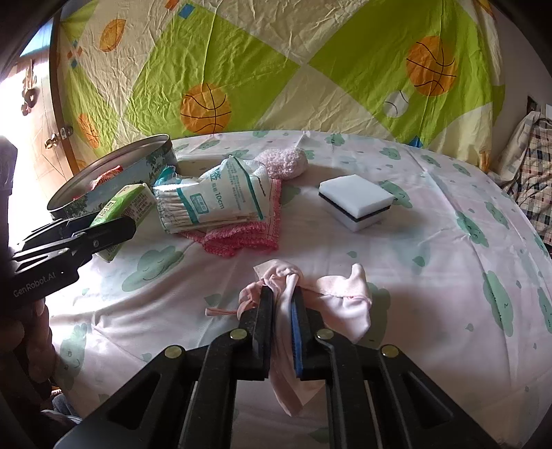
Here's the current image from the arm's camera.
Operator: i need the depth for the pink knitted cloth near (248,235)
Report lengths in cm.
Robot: 17.3 centimetres
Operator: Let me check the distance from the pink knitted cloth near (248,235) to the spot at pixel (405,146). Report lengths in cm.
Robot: 43.1 centimetres
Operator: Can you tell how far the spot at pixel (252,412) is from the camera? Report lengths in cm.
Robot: 8.4 centimetres
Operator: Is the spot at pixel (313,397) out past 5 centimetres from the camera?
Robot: Yes
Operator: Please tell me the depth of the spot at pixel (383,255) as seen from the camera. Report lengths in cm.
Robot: 16.4 centimetres
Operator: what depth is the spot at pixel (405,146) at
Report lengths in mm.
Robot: 387 millimetres
